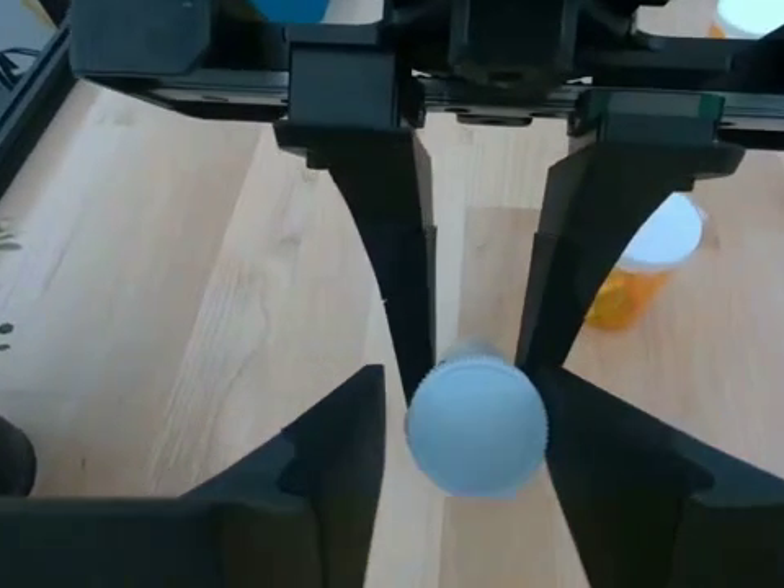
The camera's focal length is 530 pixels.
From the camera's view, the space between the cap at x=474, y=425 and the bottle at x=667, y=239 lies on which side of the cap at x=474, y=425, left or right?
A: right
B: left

A

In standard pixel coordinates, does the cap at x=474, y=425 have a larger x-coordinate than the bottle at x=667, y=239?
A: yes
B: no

B

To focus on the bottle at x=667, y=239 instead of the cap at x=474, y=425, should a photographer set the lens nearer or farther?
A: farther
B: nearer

A

